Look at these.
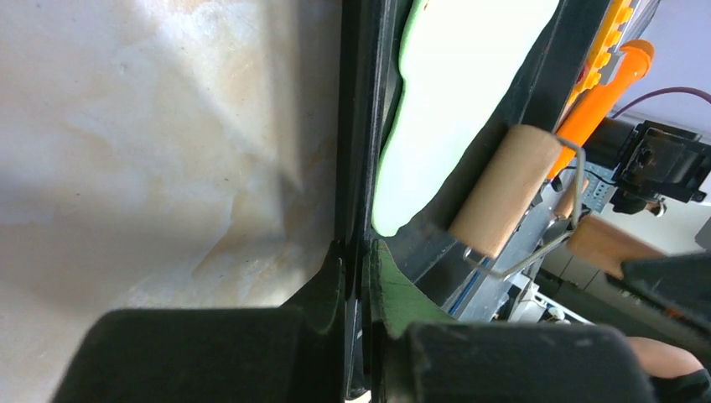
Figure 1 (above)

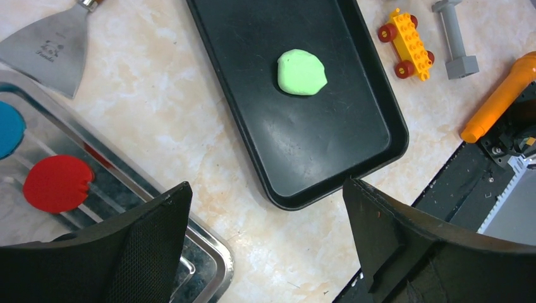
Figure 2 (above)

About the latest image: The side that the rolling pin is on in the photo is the right.
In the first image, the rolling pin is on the right.
